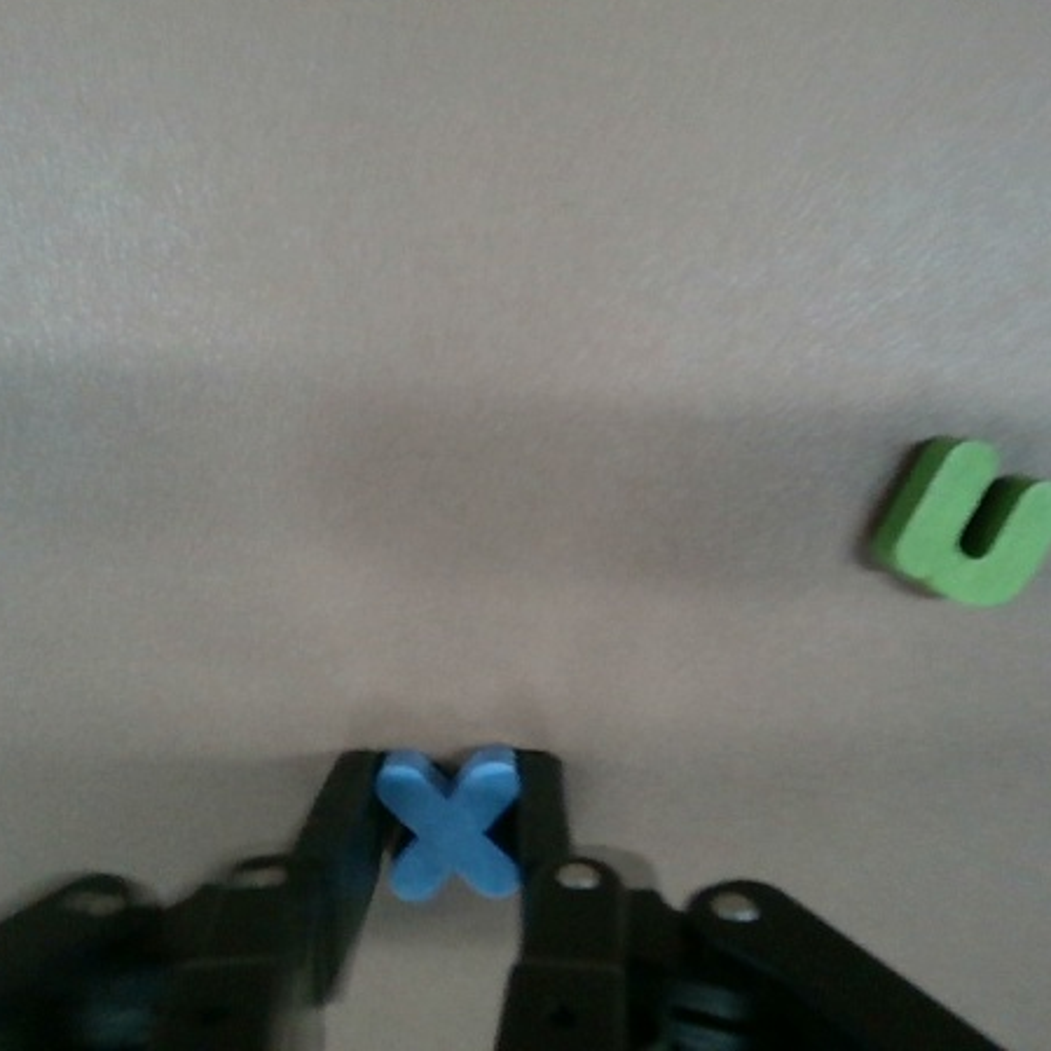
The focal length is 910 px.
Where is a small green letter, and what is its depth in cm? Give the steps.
Pixel: (970, 534)
Edges: (902, 486), (1039, 561)
Apparent size = √((1039 − 902)² + (561 − 486)²) = 156 px
Physical size ≈ 2.5 cm
Depth = focal length × physical size ÷ apparent size = 910 × 2.5 ÷ 156 = 14.6 cm
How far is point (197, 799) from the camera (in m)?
0.156
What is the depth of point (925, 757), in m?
0.158
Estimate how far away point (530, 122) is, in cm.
14.2
